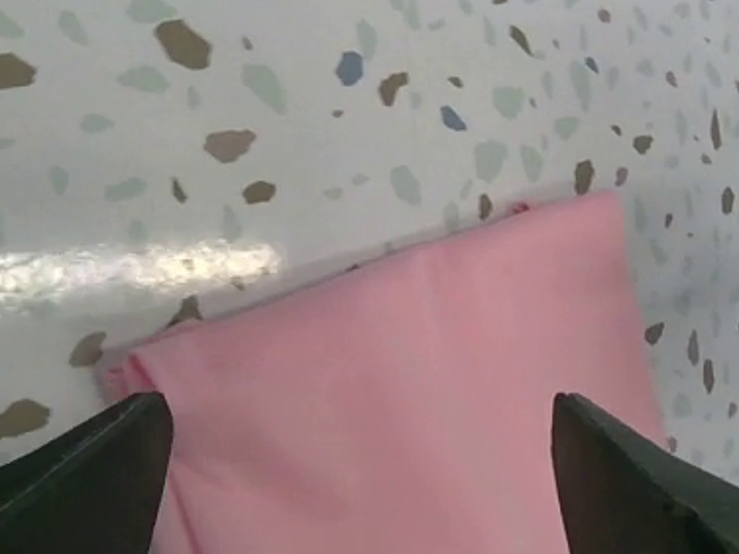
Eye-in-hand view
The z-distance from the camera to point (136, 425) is 128 millimetres.
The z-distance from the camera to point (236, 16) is 287 millimetres.
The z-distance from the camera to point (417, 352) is 296 millimetres.
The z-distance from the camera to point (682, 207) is 447 millimetres.
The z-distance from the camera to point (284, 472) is 263 millimetres.
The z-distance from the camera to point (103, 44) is 259 millimetres.
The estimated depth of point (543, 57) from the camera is 383 millimetres.
